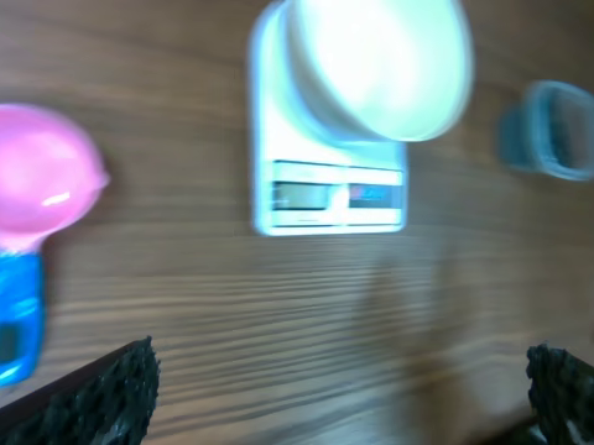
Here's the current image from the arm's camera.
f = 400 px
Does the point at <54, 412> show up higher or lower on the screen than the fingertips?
Lower.
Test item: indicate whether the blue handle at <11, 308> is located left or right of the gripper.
left
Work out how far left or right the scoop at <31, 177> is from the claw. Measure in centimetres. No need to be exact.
left 20
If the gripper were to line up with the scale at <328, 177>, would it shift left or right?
left
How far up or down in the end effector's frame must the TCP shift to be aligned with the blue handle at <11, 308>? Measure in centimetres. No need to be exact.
down 7
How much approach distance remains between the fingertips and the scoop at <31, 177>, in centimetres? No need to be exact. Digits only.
16
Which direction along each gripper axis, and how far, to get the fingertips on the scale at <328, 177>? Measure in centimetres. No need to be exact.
left 2, then down 5, then forward 26
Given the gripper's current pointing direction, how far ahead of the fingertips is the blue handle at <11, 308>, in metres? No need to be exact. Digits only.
0.11
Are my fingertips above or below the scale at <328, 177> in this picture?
Below.
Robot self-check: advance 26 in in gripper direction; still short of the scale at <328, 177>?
No.
